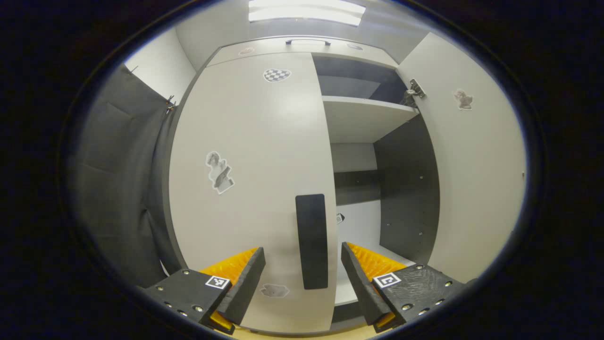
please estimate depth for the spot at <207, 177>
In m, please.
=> 0.181
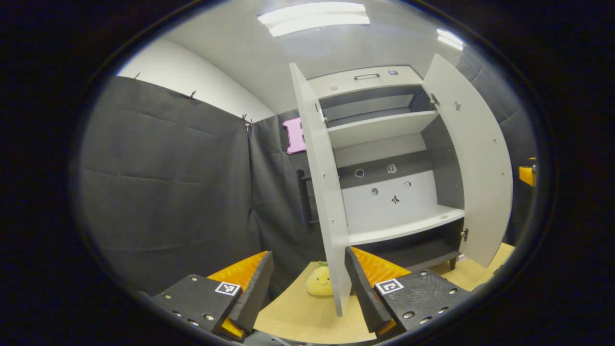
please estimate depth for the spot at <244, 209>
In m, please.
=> 1.006
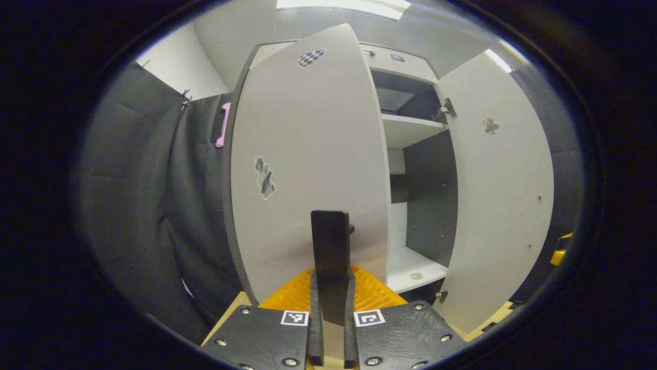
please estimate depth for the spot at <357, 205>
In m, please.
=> 0.142
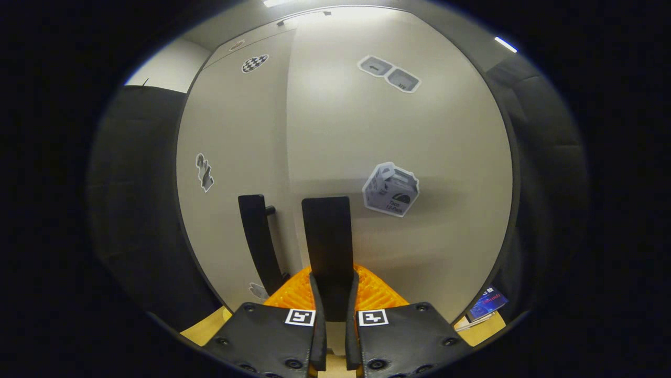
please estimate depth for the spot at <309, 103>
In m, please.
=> 0.140
